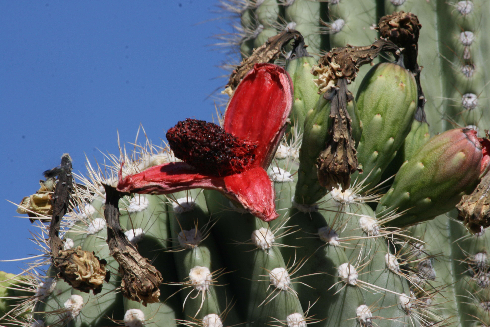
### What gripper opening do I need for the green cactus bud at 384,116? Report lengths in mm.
33

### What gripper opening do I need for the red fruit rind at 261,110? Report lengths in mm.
34

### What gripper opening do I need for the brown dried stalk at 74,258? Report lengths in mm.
22

